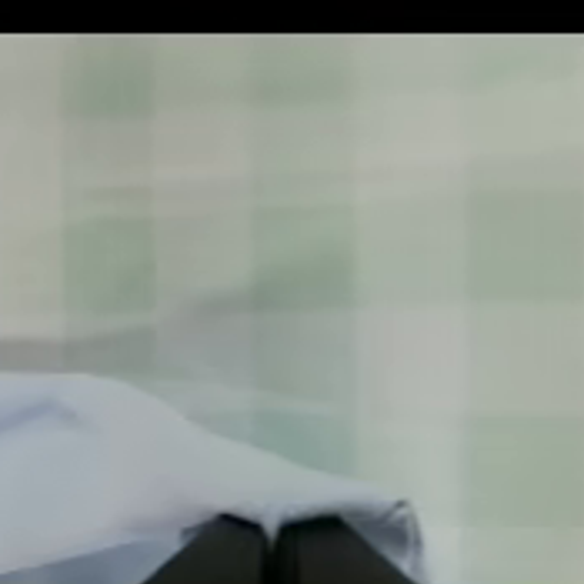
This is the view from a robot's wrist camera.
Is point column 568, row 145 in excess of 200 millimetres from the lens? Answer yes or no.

Yes.

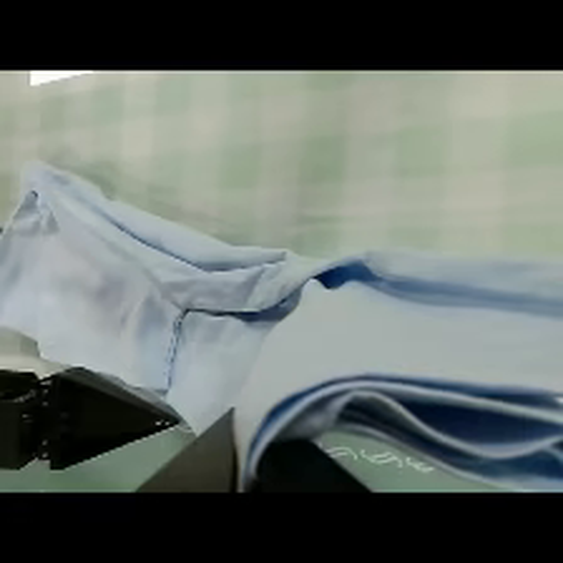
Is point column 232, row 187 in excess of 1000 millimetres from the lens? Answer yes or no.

No.

